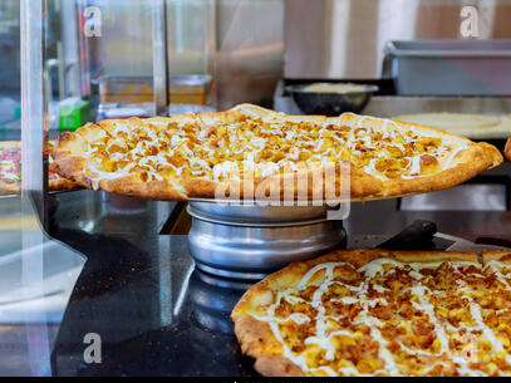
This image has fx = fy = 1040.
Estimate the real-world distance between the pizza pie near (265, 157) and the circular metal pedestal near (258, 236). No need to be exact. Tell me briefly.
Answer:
Around 86 mm.
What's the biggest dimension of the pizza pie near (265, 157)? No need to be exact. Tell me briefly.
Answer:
478 mm.
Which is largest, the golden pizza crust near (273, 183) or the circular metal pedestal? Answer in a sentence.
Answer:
The bigger one is the golden pizza crust.
